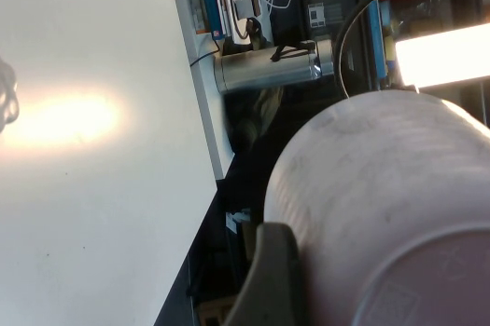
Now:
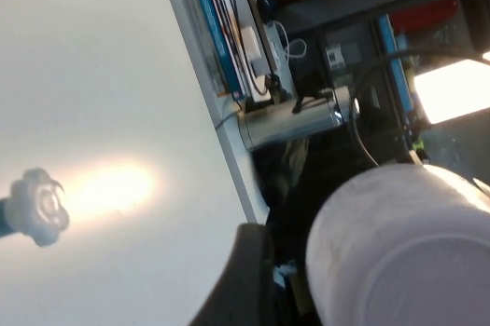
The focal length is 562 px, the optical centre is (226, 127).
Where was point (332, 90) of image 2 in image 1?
[315, 42]
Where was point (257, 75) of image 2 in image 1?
[239, 18]
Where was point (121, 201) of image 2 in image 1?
[83, 125]
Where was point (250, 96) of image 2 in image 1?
[230, 37]
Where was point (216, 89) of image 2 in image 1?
[195, 26]
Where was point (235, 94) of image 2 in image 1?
[215, 33]
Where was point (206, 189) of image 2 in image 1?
[174, 127]
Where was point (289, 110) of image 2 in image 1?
[268, 57]
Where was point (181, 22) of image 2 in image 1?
out of view
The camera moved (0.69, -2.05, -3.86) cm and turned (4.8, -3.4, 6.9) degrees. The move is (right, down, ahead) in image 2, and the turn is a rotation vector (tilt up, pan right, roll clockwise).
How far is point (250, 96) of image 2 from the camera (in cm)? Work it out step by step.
Match in image 1: (230, 37)
Lens distortion: small
Corrected for the turn = (230, 37) rotated by (-4.8, 3.4, -6.9) degrees = (255, 83)
Shift in y = 83 - 96 = -13 px
Pixels from centre = 83 - 127 = -44 px
Depth = (focal length × move down - pixels from centre × move ahead) / shift = (562 × (-2.05) - (-44) × (-3.86)) / (-13) = (-1152.1 - 169.84) / (-13) = -1321.94 / (-13) = 101.7 cm
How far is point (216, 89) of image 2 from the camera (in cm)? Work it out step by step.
Match in image 1: (195, 26)
Lens distortion: small
Corrected for the turn = (195, 26) rotated by (-4.8, 3.4, -6.9) degrees = (220, 76)
Shift in y = 76 - 89 = -13 px
Pixels from centre = 76 - 127 = -51 px
Depth = (focal length × move down - pixels from centre × move ahead) / shift = (562 × (-2.05) - (-51) × (-3.86)) / (-13) = (-1152.1 - 196.86) / (-13) = -1348.96 / (-13) = 103.8 cm
